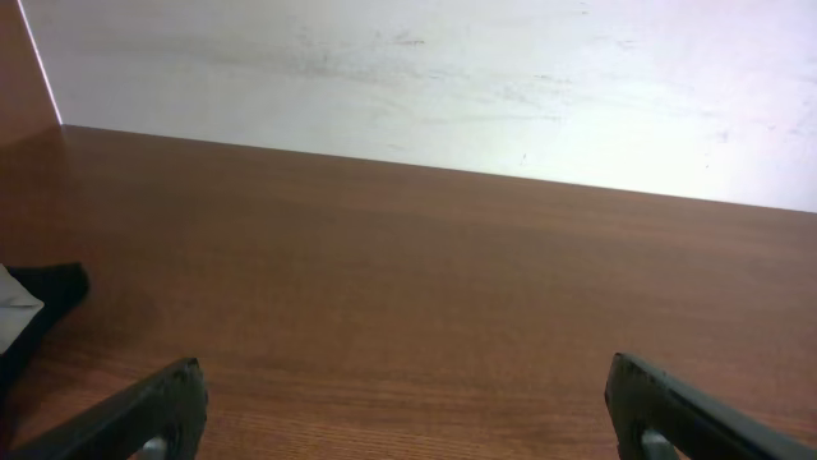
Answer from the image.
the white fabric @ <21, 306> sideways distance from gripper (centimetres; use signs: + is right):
-28.1
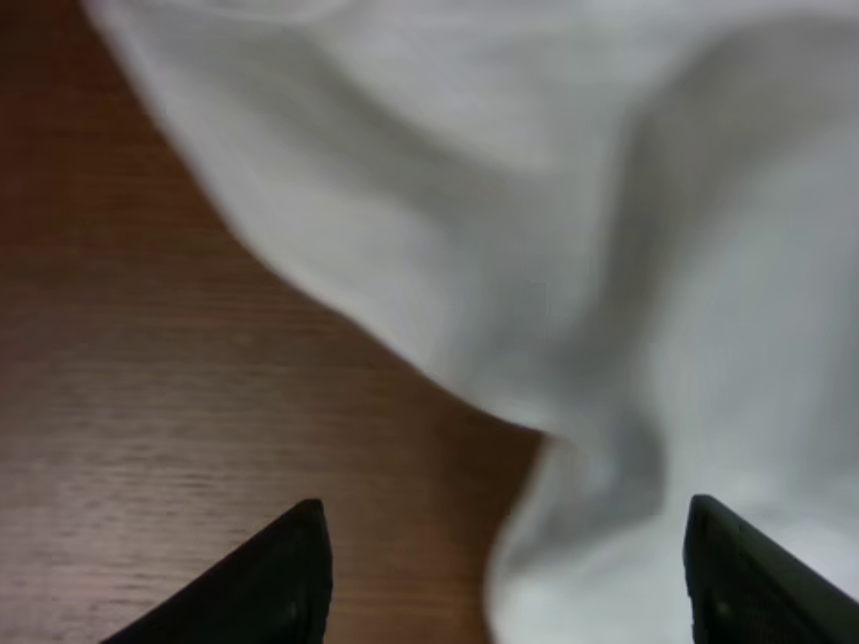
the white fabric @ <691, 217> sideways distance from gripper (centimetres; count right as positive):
+3.9
